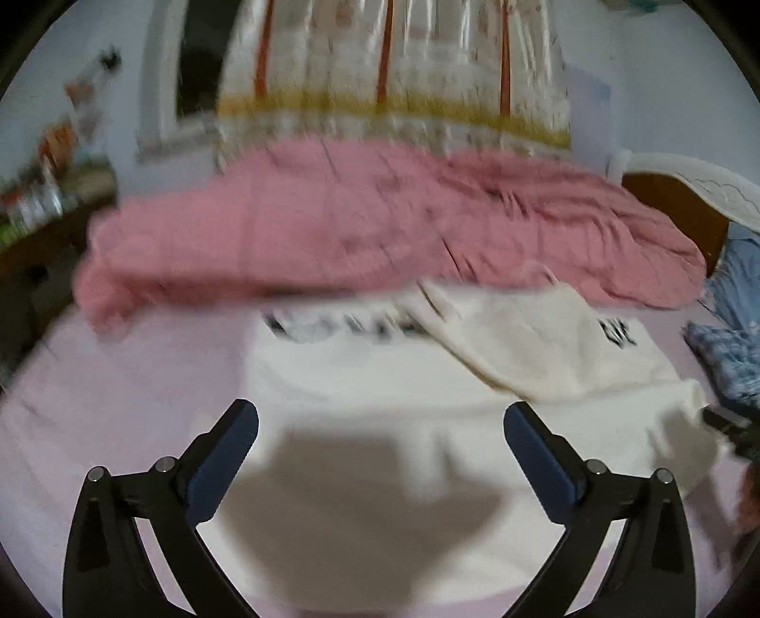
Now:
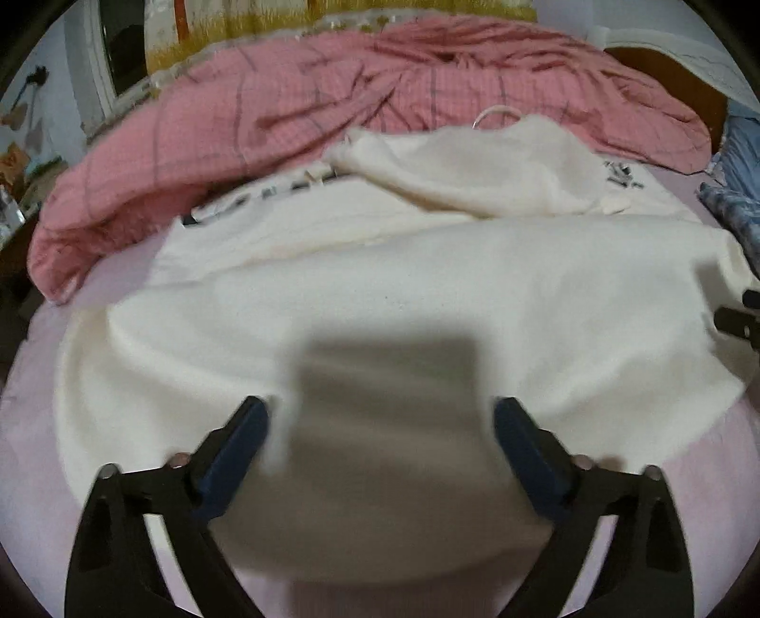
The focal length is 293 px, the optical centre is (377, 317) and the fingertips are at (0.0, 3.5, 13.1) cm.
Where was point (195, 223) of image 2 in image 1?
[283, 332]
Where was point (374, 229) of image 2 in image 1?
[455, 399]
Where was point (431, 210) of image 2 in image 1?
[488, 384]
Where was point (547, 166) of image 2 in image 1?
[568, 353]
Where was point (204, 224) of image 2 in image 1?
[294, 338]
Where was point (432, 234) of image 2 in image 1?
[498, 418]
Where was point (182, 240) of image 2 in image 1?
[271, 346]
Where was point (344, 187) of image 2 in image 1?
[423, 347]
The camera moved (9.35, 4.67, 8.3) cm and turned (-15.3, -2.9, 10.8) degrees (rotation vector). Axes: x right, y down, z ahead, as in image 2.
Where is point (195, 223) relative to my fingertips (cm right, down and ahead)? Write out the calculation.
Match in image 1: (283, 332)
Lens distortion: too large to triangulate
Depth ≈ 25.6 cm
Right of the camera ≈ -19.4 cm
Down from the camera ≈ -10.0 cm
Offset = (right, down, depth) - fingertips = (-19.4, -10.0, 25.6) - (0.0, 3.5, 13.1) = (-19.4, -13.5, 12.5) cm
If I closed now, would that point be between the fingertips? no
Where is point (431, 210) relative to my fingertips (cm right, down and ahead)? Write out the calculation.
Match in image 1: (488, 384)
Lens distortion: too large to triangulate
Depth ≈ 17.6 cm
Right of the camera ≈ 3.4 cm
Down from the camera ≈ -6.8 cm
Offset = (right, down, depth) - fingertips = (3.4, -6.8, 17.6) - (0.0, 3.5, 13.1) = (3.4, -10.3, 4.5) cm
If I closed now, would that point be between the fingertips? no
